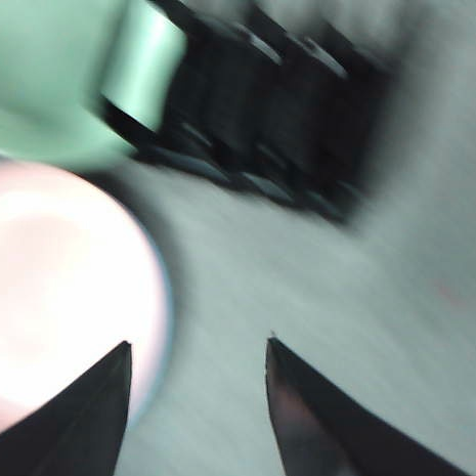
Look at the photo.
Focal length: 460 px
**Is the pink plate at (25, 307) right of the gripper or left of it?**
left

**In the wrist cam view, is the rack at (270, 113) up or down from where the gripper points, and by how much in m? Just the number. Use signs: + is down.**
-0.042

**how far is the pink plate in front of gripper along the direction its pointing
[m] Just the number.**
0.210

**Is the gripper going to be short of the rack even after moving 0.12 meters in the direction it points? (yes/no)**
Yes

**side-to-side offset of the rack from fingertips
[m] Just the number. Count left as positive.**
-0.050

